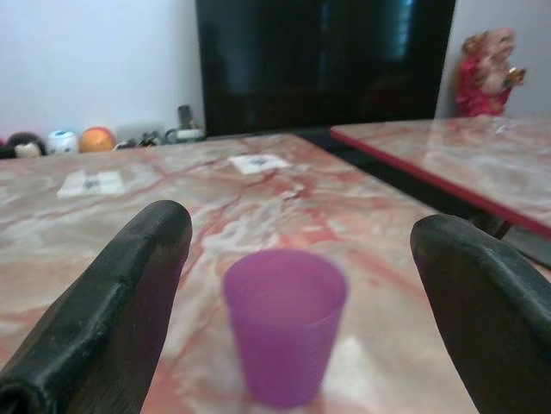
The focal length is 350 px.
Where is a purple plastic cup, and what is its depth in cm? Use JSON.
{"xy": [286, 293], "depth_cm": 22.4}
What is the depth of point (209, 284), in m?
0.343
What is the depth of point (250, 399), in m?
0.231
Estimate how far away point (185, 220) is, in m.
0.101
